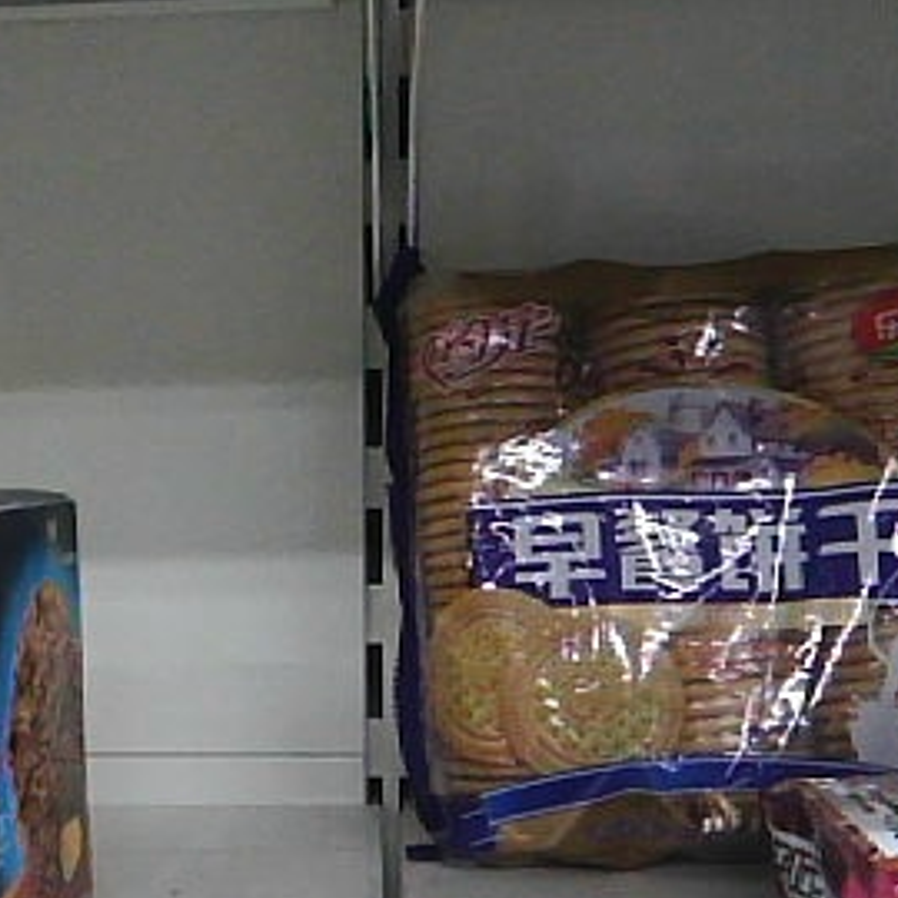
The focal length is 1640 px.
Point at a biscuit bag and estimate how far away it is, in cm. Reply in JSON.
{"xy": [696, 550], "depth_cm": 48.4}
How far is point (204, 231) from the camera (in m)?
0.576
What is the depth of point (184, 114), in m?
0.570
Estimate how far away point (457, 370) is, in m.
0.509
